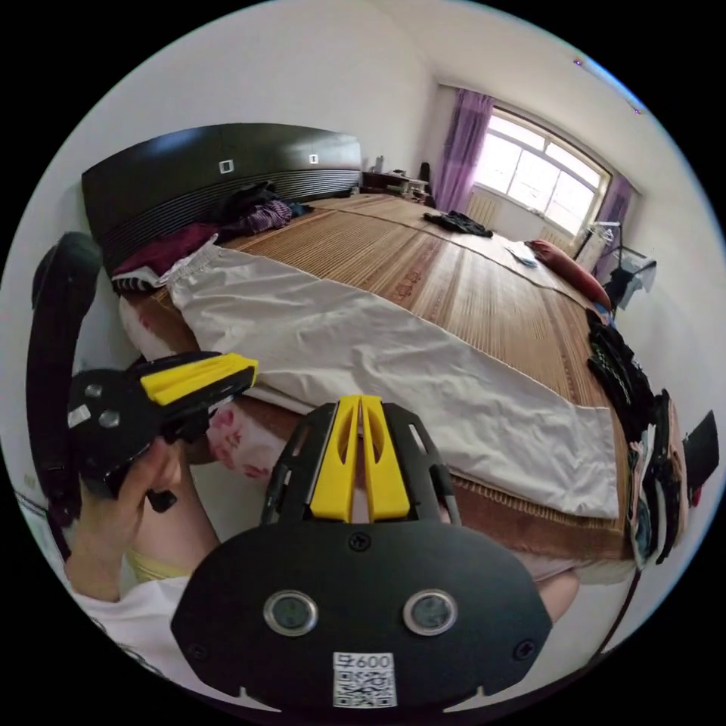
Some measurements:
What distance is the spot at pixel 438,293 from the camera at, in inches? Around 40.8 in.
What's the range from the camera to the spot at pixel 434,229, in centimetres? Around 178.0 cm.
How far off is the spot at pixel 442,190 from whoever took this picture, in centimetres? Around 506.3 cm.
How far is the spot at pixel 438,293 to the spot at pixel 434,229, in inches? Around 51.2 in.
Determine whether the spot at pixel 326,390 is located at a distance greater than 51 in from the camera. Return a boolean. False
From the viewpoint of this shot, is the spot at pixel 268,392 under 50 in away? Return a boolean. True
